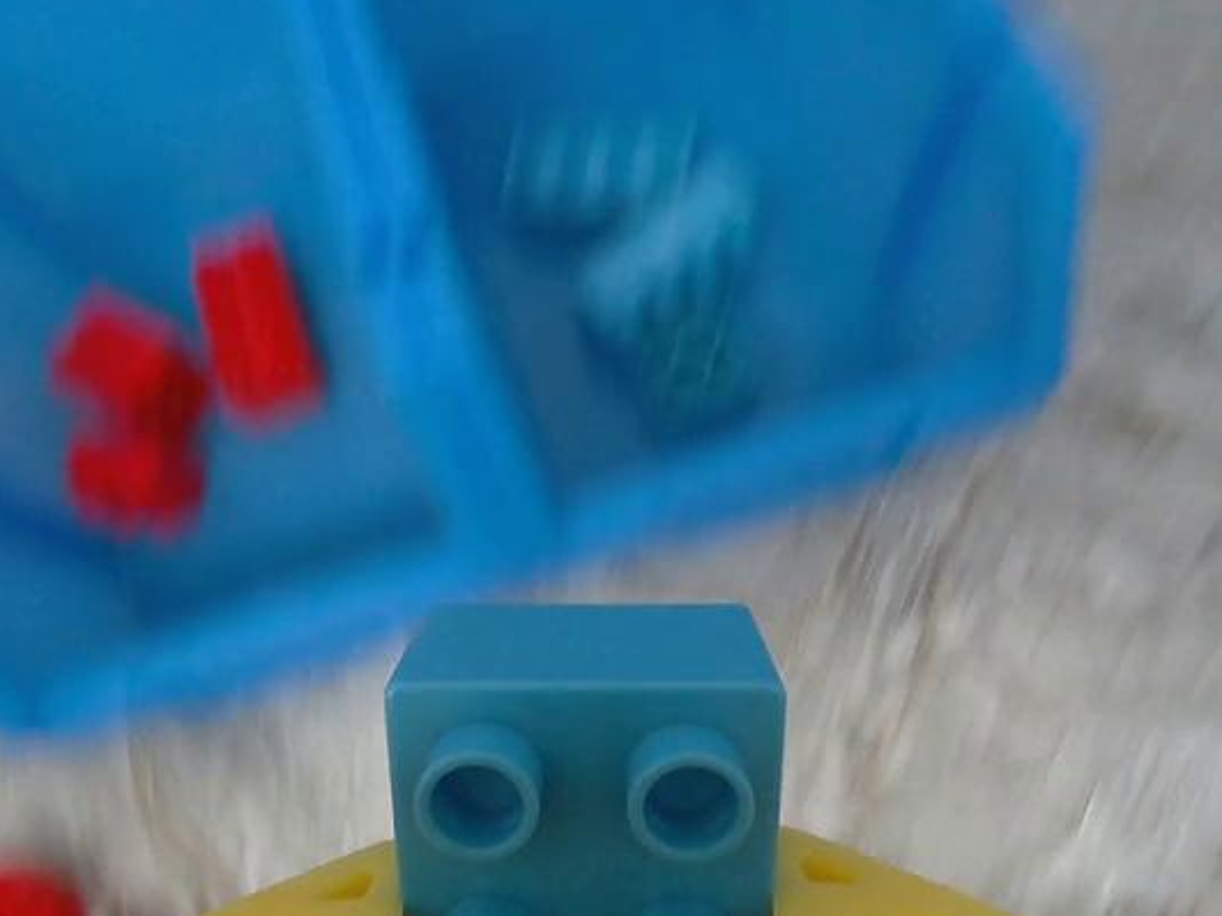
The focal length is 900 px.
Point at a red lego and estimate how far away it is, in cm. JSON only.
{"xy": [270, 371], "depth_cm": 30.5}
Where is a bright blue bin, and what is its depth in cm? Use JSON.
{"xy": [33, 146], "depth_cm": 32.8}
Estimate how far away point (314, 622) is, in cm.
24.3
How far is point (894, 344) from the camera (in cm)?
29.8
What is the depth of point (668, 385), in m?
0.285
